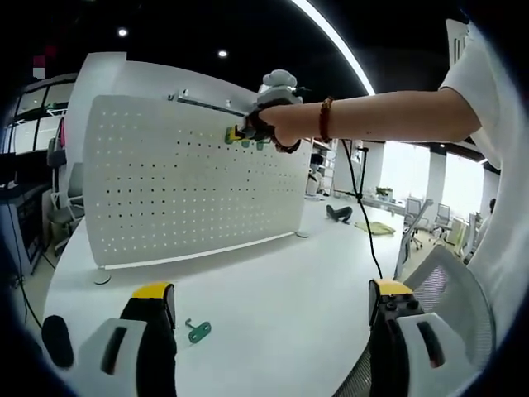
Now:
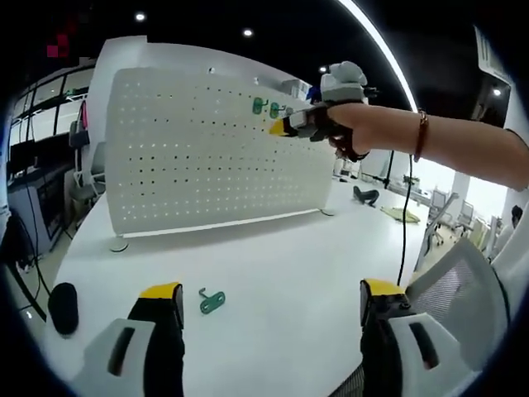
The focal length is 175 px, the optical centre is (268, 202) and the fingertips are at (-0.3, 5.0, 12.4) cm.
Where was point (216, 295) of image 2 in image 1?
[202, 325]
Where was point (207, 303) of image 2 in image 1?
[195, 333]
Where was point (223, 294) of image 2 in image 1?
[209, 323]
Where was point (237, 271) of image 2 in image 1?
[220, 300]
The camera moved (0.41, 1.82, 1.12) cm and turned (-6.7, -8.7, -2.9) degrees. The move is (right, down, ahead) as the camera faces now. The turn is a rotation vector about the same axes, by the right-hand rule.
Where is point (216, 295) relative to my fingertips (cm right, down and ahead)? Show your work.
In image 1: (202, 325)
Lens distortion: too large to triangulate
Estimated depth ≈ 21.4 cm
Right of the camera ≈ -7.3 cm
Down from the camera ≈ 13.1 cm
From the fingertips = (right, down, depth) − fingertips = (-7.3, 13.1, 21.4) − (-0.3, 5.0, 12.4) = (-7.0, 8.1, 9.0) cm
Is that point where the fingertips would close? no
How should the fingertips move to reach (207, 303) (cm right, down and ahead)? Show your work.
In image 1: (195, 333)
Lens distortion: too large to triangulate
Estimated depth ≈ 20.0 cm
Right of the camera ≈ -8.3 cm
Down from the camera ≈ 13.8 cm
From the fingertips = (right, down, depth) − fingertips = (-8.3, 13.8, 20.0) − (-0.3, 5.0, 12.4) = (-8.0, 8.8, 7.6) cm
Is that point where the fingertips would close? no
